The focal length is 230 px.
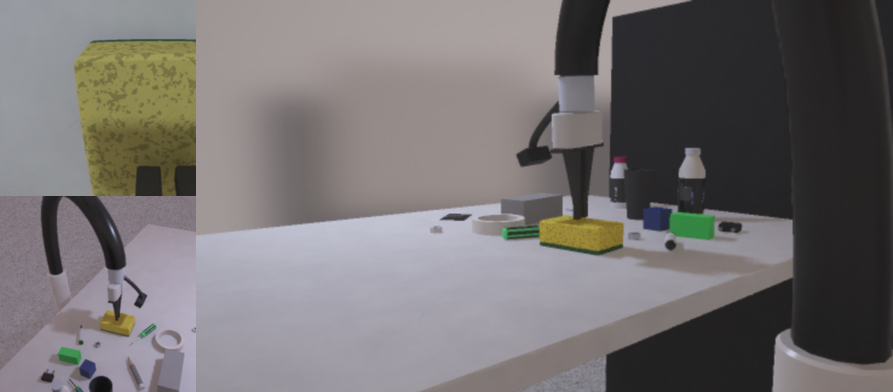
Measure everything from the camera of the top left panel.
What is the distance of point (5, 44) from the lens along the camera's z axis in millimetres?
135

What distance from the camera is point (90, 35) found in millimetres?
127

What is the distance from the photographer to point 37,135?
0.519 feet

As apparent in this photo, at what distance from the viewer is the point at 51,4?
0.403 ft

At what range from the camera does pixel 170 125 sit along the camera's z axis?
99 millimetres
